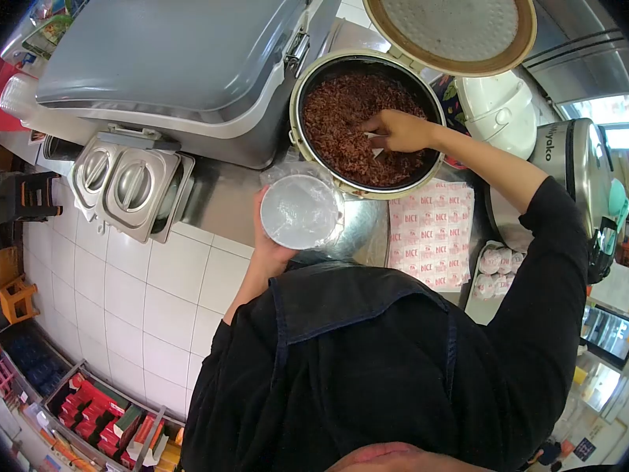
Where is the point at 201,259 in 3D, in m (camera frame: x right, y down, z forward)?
(-0.676, 0.134, 1.332)

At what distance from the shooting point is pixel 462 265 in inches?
22.56

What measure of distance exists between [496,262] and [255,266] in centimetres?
63.2

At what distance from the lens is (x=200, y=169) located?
19.53 inches

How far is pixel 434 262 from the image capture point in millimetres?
567

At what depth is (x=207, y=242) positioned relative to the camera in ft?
4.308

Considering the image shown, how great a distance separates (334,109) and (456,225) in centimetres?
42.8

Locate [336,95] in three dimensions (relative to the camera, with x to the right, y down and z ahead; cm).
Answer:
(4.0, -25.6, 38.7)

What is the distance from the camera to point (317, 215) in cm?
33.8

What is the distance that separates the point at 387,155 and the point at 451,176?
0.307m

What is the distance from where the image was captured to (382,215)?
0.551m

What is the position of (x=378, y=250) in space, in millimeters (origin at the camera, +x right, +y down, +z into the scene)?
(146, 33, 545)

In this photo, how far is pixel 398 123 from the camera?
11.71 inches

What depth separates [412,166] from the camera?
37.2 cm

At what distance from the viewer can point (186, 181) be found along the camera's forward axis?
39.4 cm
